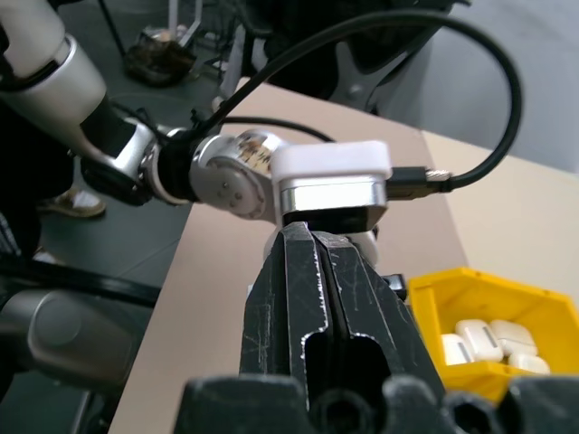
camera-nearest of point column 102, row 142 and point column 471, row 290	point column 102, row 142
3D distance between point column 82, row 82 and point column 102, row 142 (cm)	5
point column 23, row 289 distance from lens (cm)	41
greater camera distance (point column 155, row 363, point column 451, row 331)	point column 451, row 331
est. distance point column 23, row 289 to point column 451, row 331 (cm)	49
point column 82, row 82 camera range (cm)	26
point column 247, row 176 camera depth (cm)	25
